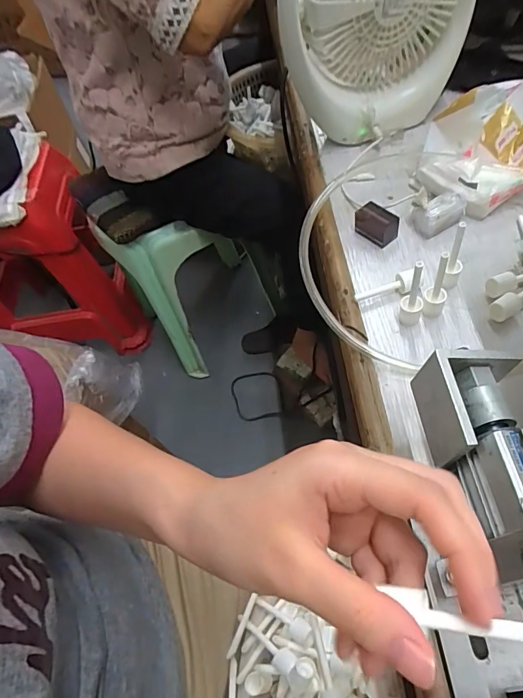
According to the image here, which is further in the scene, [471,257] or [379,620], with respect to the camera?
[471,257]

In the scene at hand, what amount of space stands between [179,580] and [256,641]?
0.096 meters

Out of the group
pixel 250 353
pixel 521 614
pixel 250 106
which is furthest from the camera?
pixel 250 353

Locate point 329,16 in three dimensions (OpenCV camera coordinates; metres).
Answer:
(0.071, -0.302, 0.423)

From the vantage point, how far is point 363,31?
0.439 metres

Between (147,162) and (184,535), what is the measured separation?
0.791 meters

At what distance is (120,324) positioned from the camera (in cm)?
131.9

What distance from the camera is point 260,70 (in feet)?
3.344

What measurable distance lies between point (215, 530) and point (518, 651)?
0.583ft

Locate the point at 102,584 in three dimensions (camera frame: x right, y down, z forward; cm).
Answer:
(-11.7, 18.5, 33.2)

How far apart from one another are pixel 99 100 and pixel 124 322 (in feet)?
2.110

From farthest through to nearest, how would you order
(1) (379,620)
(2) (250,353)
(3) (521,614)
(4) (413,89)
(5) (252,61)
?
(2) (250,353) > (5) (252,61) > (4) (413,89) > (3) (521,614) > (1) (379,620)

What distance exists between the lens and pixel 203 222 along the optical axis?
2.945ft

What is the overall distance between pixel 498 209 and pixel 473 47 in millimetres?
313

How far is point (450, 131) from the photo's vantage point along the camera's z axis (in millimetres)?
429

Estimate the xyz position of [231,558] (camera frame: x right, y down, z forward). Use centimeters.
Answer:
(-1.0, 8.2, 15.9)

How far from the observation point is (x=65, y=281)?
46.46 inches

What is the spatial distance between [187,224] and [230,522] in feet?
2.707

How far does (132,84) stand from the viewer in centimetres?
76.7

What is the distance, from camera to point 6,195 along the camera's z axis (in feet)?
3.419

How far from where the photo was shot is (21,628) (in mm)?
216

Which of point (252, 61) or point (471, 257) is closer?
point (471, 257)

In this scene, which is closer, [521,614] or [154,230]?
[521,614]
